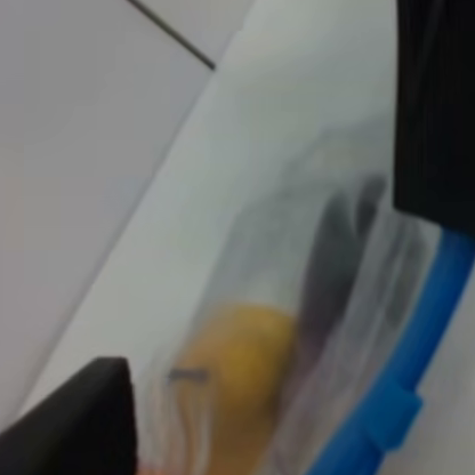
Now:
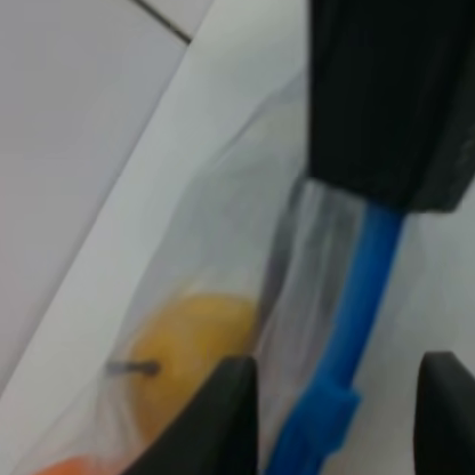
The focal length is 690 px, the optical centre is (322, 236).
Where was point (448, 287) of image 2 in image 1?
[470, 304]
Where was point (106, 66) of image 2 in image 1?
[133, 84]
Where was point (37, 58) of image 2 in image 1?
[68, 76]
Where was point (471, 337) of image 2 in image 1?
out of view
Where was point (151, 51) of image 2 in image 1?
[176, 70]
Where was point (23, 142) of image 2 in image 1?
[52, 156]
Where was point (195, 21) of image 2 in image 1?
[220, 46]
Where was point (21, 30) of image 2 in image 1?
[54, 48]
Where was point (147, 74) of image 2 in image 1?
[172, 92]
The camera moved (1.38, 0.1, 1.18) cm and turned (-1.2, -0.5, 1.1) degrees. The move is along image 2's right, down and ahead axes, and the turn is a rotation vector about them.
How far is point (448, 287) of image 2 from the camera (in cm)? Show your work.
Match in image 1: (470, 304)
Lens distortion: small
Without the rotation = (470, 304) rotated by (1.2, 0.5, -1.1) degrees = (477, 287)
Disparity in x = 477 − 448 = 29 px
Pixels from centre = 477 − 322 = 155 px
Depth = (focal length × move right − pixels from centre × move ahead) / disparity = (690 × 1.38 − 155 × 1.18) / 29 = (952.2 − 182.9) / 29 = 769.3 / 29 = 26.5 cm
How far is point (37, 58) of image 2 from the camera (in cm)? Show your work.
Match in image 1: (68, 76)
Lens distortion: small
Without the rotation = (68, 76) rotated by (1.2, 0.5, -1.1) degrees = (70, 66)
Disparity in x = 70 − 37 = 33 px
Pixels from centre = 70 − 322 = -252 px
Depth = (focal length × move right − pixels from centre × move ahead) / disparity = (690 × 1.38 − (-252) × 1.18) / 33 = (952.2 − (-297.36)) / 33 = 1249.56 / 33 = 37.9 cm
